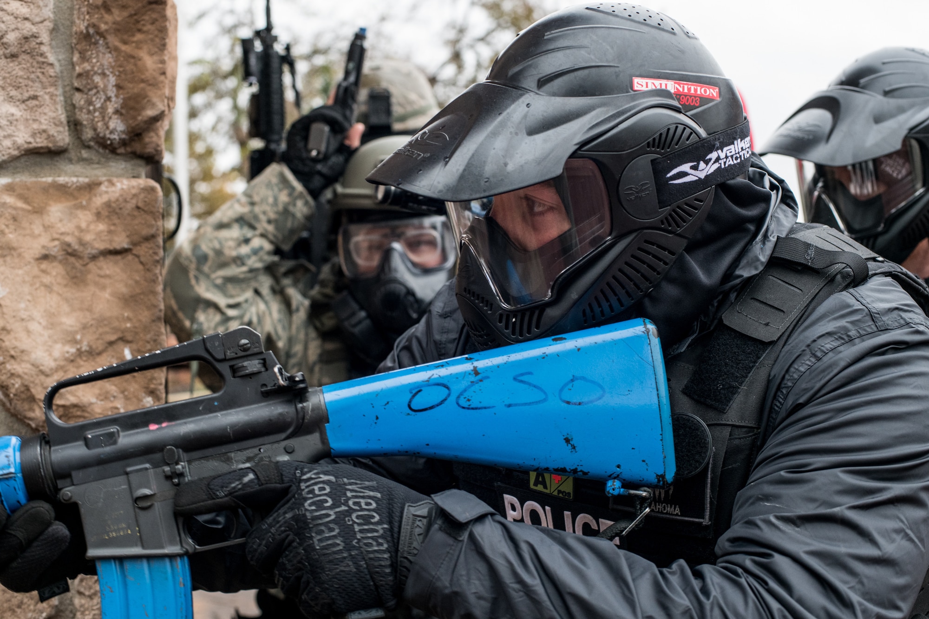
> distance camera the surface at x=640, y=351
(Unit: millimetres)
Roughly 838 millimetres.
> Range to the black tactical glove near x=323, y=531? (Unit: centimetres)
Roughly 82.9 centimetres.
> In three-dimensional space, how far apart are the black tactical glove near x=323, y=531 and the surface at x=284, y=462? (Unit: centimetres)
Roughly 7.2 centimetres.
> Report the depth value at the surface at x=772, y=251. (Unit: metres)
Roughly 0.904 metres.
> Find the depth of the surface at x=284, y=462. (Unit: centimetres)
Roughly 87.2 centimetres.
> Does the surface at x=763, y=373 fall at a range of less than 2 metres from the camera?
Yes.
